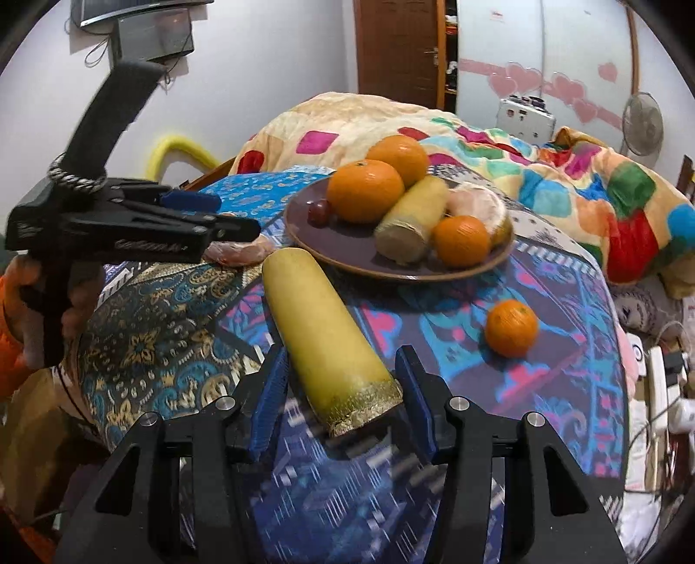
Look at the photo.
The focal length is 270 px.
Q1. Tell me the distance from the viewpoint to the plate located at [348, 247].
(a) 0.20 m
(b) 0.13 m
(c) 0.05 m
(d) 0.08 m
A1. (a) 0.20 m

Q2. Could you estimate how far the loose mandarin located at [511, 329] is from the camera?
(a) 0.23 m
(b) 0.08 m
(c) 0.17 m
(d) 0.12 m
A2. (d) 0.12 m

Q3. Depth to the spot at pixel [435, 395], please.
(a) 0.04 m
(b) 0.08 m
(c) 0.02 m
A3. (b) 0.08 m

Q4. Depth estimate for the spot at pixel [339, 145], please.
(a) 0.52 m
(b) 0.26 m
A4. (a) 0.52 m

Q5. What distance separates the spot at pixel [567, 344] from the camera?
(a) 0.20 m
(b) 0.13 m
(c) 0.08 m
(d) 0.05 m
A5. (b) 0.13 m

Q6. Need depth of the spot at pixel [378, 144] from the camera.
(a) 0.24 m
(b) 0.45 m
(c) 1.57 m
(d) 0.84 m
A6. (a) 0.24 m

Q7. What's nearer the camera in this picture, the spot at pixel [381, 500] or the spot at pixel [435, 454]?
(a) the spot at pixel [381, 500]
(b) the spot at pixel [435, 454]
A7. (b) the spot at pixel [435, 454]

